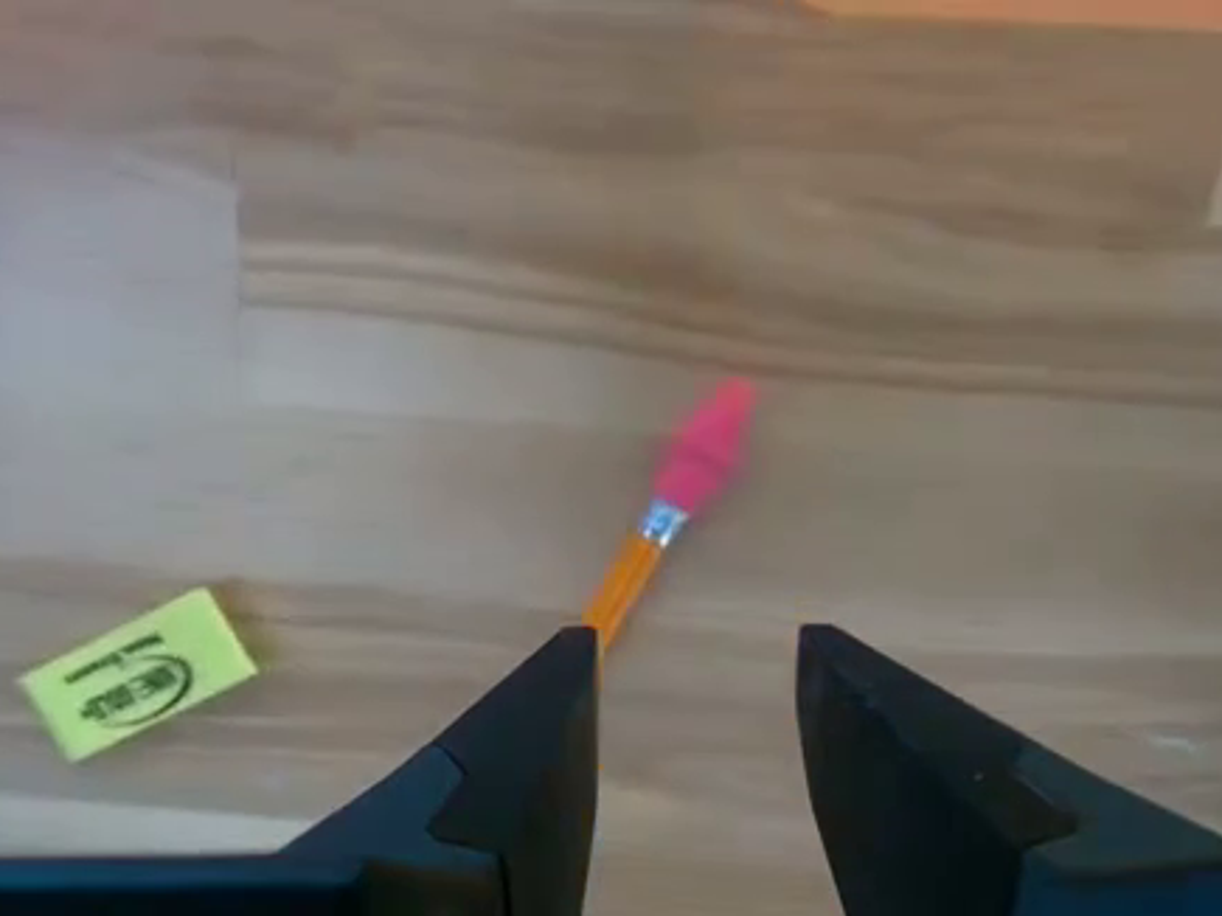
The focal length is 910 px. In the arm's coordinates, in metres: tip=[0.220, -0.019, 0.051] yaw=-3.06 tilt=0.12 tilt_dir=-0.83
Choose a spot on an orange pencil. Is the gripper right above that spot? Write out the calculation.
Orange pencil: pixel (672, 507)
Where the gripper would land: (705, 513)
Gap right in the image ≈ -0.006 m
Gap up in the image ≈ 0.002 m
Image right, in the arm's axes = (cos(yaw), sin(yaw)) = (cos(-3.06), sin(-3.06)) = (-0.997, -0.082)
Image up, in the arm's axes = (-sin(yaw), cos(yaw)) = (0.082, -0.997)
Move = gap right * image right + gap up * image up = -0.006 * (-0.997, -0.082) + 0.002 * (0.082, -0.997) = (0.006, -0.002) m
Target = tip + move = (0.220, -0.019) + (0.006, -0.002) = (0.226, -0.021) m
Length of the move = sqrt(0.006^2 + (-0.002)^2) = 0.006 m
Lined up (within 0.02 m)? 0.006 < 0.02, so yes
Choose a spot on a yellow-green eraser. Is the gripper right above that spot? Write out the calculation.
Yellow-green eraser: pixel (141, 675)
Where the gripper would land: (705, 513)
Gap right in the image ≈ -0.109 m
Gap up in the image ≈ -0.032 m
Image right, in the arm's axes = (cos(yaw), sin(yaw)) = (cos(-3.06), sin(-3.06)) = (-0.997, -0.082)
Image up, in the arm's axes = (-sin(yaw), cos(yaw)) = (0.082, -0.997)
Move = gap right * image right + gap up * image up = -0.109 * (-0.997, -0.082) + (-0.032) * (0.082, -0.997) = (0.106, 0.041) m
Target = tip + move = (0.220, -0.019) + (0.106, 0.041) = (0.326, 0.022) m
Length of the move = sqrt(0.106^2 + 0.041^2) = 0.114 m
Lined up (within 0.02 m)? 0.114 >= 0.02, so no
